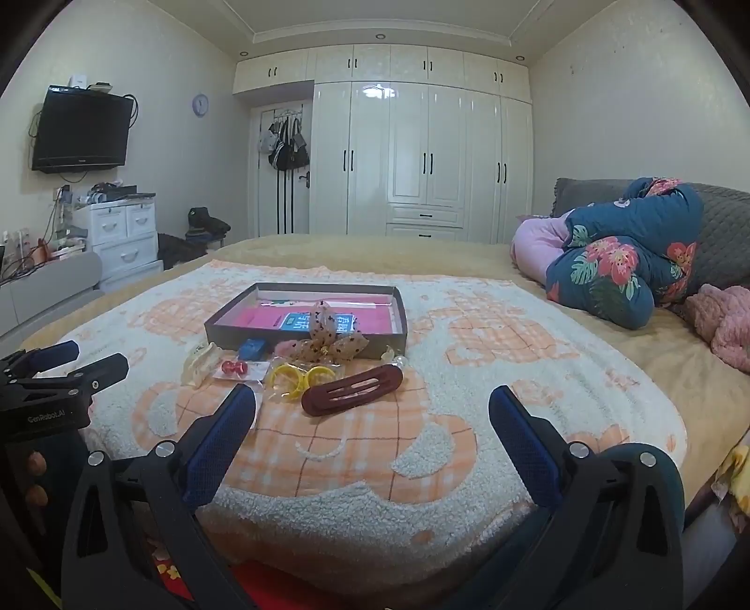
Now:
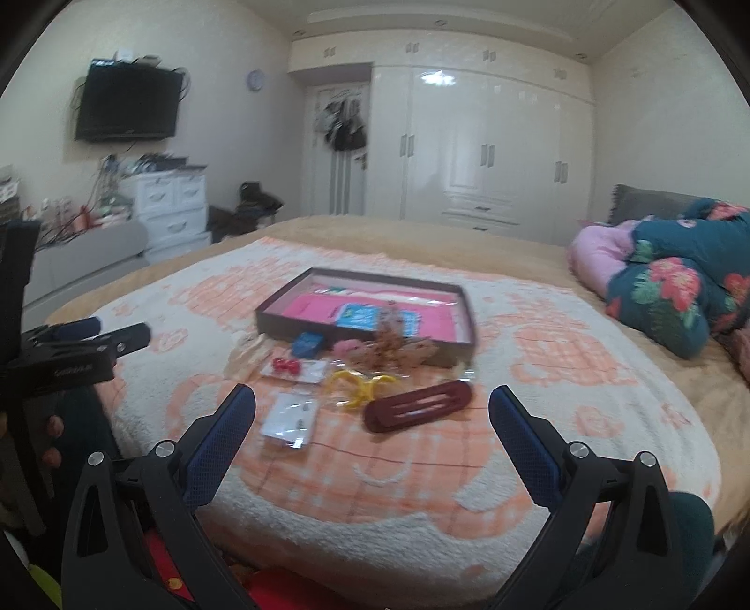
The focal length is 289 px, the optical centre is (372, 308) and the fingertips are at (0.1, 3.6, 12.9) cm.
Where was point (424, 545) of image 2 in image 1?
[368, 513]
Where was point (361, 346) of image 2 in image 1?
[298, 344]
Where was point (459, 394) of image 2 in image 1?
[389, 377]
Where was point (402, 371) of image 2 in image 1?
[337, 363]
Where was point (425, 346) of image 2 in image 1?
[356, 339]
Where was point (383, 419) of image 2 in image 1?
[319, 403]
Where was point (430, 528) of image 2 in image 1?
[370, 495]
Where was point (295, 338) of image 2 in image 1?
[241, 344]
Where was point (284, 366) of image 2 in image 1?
[233, 368]
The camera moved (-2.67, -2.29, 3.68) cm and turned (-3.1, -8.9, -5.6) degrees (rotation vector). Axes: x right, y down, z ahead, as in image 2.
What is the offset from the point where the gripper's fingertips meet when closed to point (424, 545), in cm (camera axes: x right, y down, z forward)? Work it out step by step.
In image 1: (368, 513)
Lens distortion: too large to triangulate
Depth by eye ~ 15.2 cm
Right of the camera ~ 3.8 cm
Down from the camera ~ 17.0 cm
From the fingertips = (right, down, depth) - fingertips = (3.8, 17.0, 15.2) - (0.1, 3.6, 12.9) = (3.7, 13.4, 2.3) cm
Between the fingers? no
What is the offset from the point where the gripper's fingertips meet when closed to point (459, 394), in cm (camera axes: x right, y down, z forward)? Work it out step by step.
In image 1: (389, 377)
Lens distortion: too large to triangulate
Depth by eye ~ 26.5 cm
Right of the camera ~ 8.6 cm
Down from the camera ~ 8.5 cm
From the fingertips = (right, down, depth) - fingertips = (8.6, 8.5, 26.5) - (0.1, 3.6, 12.9) = (8.5, 4.9, 13.6) cm
Between the fingers? no
